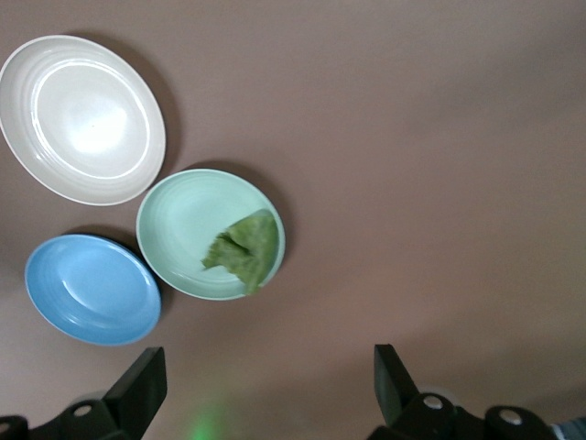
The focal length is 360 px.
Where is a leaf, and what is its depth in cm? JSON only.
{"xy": [244, 247], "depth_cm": 48.5}
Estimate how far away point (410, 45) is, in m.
0.39
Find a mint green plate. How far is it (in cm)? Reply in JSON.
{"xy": [194, 203], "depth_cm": 47.6}
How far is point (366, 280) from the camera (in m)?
0.53
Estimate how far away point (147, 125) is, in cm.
43.6
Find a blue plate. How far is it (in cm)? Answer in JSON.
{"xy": [90, 286], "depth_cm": 54.4}
